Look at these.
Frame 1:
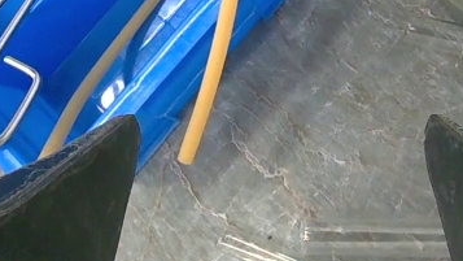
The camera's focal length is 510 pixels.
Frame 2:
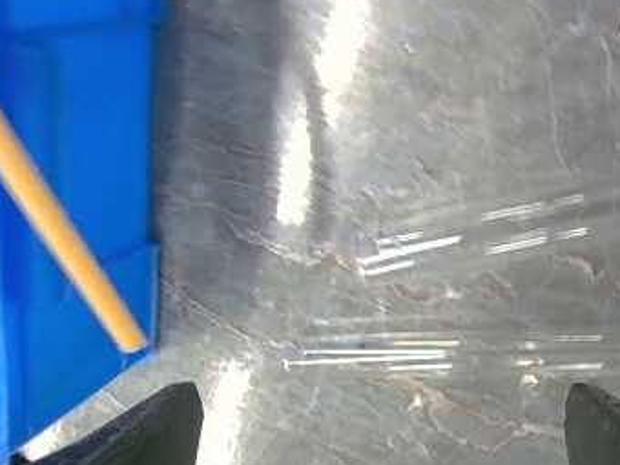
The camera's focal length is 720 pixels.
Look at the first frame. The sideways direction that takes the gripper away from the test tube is left.
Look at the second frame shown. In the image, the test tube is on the right.
